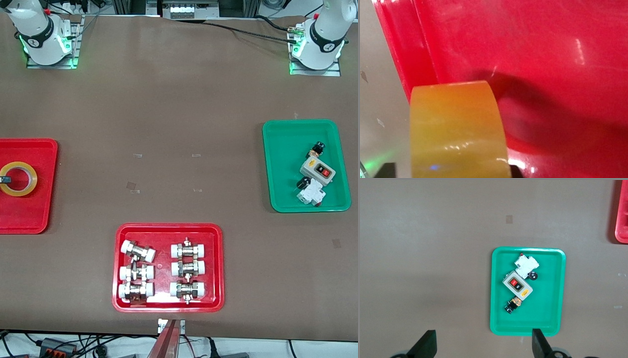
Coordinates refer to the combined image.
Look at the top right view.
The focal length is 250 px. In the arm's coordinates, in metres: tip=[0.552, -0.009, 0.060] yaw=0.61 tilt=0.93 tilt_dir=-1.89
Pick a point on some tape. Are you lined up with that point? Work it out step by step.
Tape: at (456, 153)
Going straight down, the gripper lands at: (513, 127)
Error right in the picture: about 0.017 m (measured parallel to the ground, though from here the point appears left of the landing spot)
Error up in the picture: about 0.043 m (measured parallel to the ground, though from here the point appears below the landing spot)
Picture right, in the arm's axes = (cos(yaw), sin(yaw)) = (cos(0.61), sin(0.61)) = (0.820, 0.573)
Picture up, in the arm's axes = (-sin(yaw), cos(yaw)) = (-0.573, 0.820)
Move = error right * picture right + error up * picture up = 0.017 * (0.820, 0.573) + 0.043 * (-0.573, 0.820) = (-0.011, 0.045) m
Target = tip + move = (0.552, -0.009) + (-0.011, 0.045) = (0.541, 0.036) m
Length of the move = sqrt((-0.011)^2 + 0.045^2) = 0.046 m
Lined up (within 0.02 m)? 0.046 >= 0.02, so no
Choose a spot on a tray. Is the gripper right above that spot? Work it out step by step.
Tray: at (586, 25)
Going straight down, the gripper lands at: (513, 127)
Error right in the picture: about 0.035 m
Error up in the picture: about 0.096 m
Picture right, in the arm's axes = (cos(yaw), sin(yaw)) = (cos(0.61), sin(0.61)) = (0.820, 0.573)
Picture up, in the arm's axes = (-sin(yaw), cos(yaw)) = (-0.573, 0.820)
Move = error right * picture right + error up * picture up = 0.035 * (0.820, 0.573) + 0.096 * (-0.573, 0.820) = (-0.026, 0.099) m
Target = tip + move = (0.552, -0.009) + (-0.026, 0.099) = (0.526, 0.090) m
Length of the move = sqrt((-0.026)^2 + 0.099^2) = 0.102 m
Lined up (within 0.02 m)? 0.102 >= 0.02, so no
